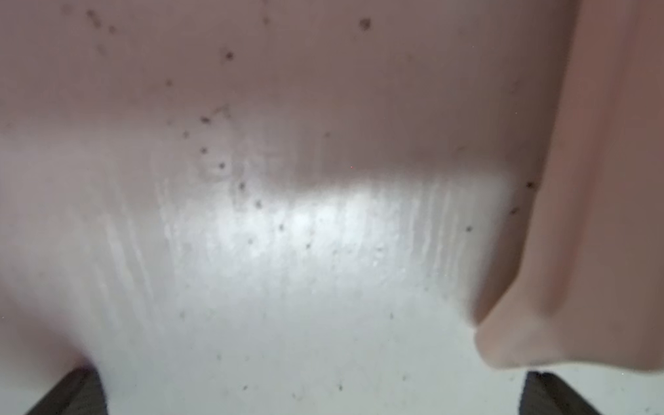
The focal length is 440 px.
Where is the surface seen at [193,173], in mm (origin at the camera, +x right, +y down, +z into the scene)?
(-24, -6, 77)

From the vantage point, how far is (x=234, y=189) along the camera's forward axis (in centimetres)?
8.0

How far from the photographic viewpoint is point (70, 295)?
88 mm

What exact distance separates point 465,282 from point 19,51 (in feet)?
0.306

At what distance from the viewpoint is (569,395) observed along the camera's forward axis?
8.9cm

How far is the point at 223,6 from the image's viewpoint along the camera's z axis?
6.1 cm

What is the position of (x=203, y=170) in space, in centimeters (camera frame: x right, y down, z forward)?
(-2.2, -0.6, 7.7)

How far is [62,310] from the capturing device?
9.0 centimetres

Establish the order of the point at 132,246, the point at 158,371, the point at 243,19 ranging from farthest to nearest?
the point at 158,371 → the point at 132,246 → the point at 243,19

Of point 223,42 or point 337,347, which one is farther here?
point 337,347

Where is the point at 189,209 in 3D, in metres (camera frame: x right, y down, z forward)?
(-0.026, 0.000, 0.081)

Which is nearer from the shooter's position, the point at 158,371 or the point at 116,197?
the point at 116,197

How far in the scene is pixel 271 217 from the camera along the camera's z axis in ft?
0.278

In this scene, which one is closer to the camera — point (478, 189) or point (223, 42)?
point (223, 42)

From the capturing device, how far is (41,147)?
7.0 centimetres

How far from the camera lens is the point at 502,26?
6.9 centimetres

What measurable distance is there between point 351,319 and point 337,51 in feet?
0.195

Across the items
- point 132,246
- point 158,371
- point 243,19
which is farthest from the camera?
point 158,371

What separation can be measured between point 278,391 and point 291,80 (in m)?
0.077

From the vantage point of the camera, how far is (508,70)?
7.4 centimetres

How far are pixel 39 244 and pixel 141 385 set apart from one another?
4.2 cm
